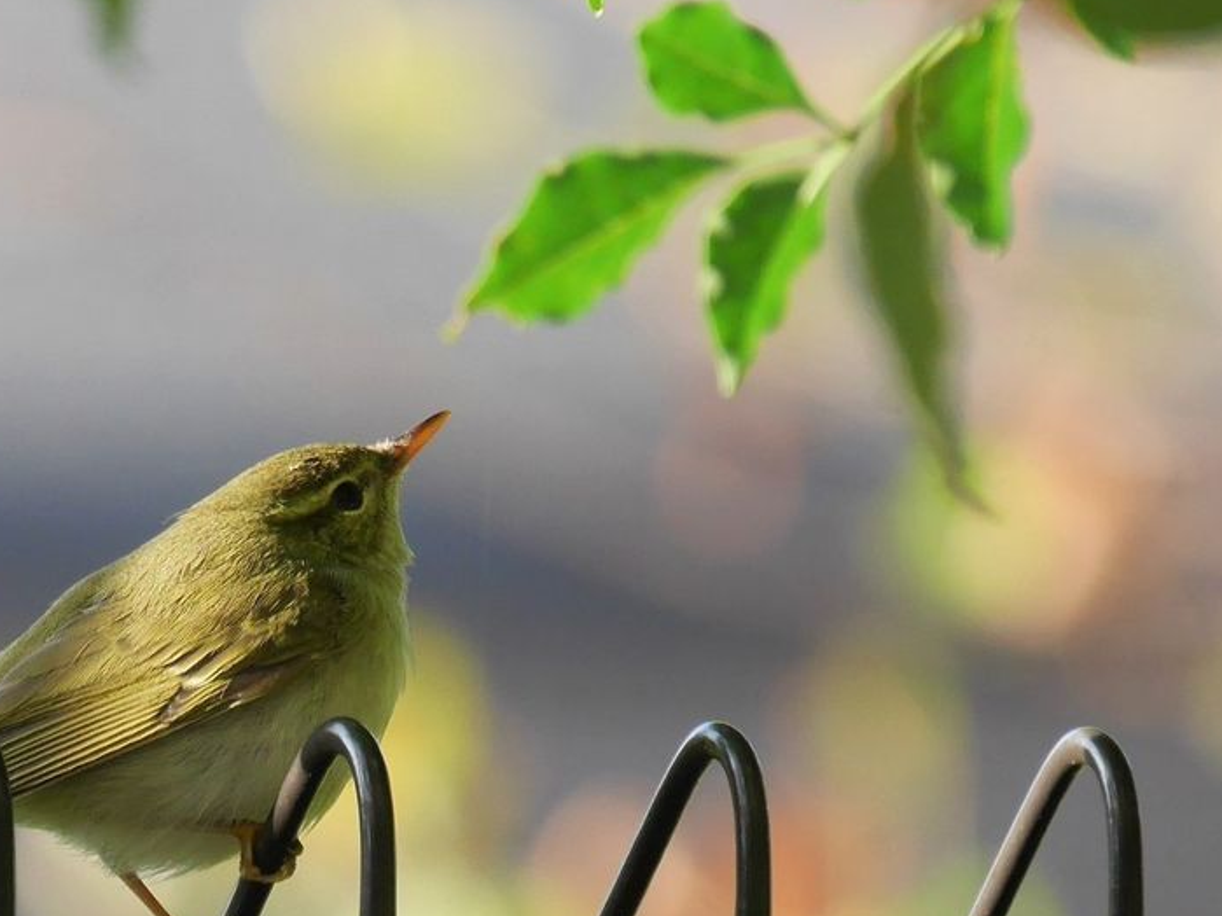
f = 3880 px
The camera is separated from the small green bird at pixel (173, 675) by 61.6 centimeters.
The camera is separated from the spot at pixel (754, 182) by 45.9 centimeters.
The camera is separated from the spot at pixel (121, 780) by 61.3 centimeters.
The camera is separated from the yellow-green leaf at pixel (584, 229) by 45.9 centimeters.
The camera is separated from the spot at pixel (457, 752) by 82.5 centimeters.
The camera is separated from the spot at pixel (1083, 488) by 92.0 centimeters.
